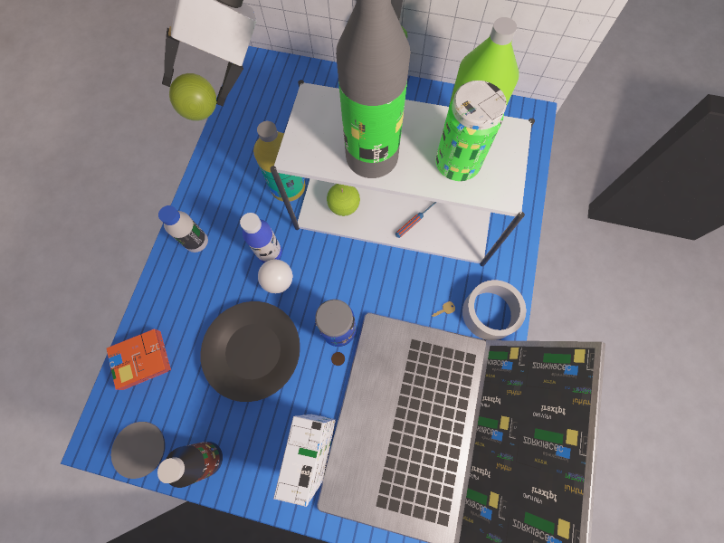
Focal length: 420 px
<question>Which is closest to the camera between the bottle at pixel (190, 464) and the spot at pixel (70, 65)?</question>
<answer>The bottle at pixel (190, 464)</answer>
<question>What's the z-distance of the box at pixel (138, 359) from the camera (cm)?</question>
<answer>70.5 cm</answer>
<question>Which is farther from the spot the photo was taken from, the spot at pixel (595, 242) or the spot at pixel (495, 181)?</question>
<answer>The spot at pixel (595, 242)</answer>
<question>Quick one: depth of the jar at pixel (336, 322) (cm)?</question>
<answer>63.6 cm</answer>
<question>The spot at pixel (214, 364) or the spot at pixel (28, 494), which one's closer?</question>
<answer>The spot at pixel (214, 364)</answer>
